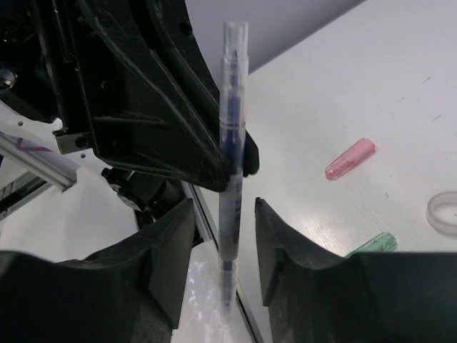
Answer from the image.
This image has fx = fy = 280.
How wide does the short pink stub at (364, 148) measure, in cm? Best guess: 2.7 centimeters.
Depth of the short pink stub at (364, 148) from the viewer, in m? 0.424 meters, roughly.
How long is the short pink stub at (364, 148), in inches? It comes to about 3.4 inches.
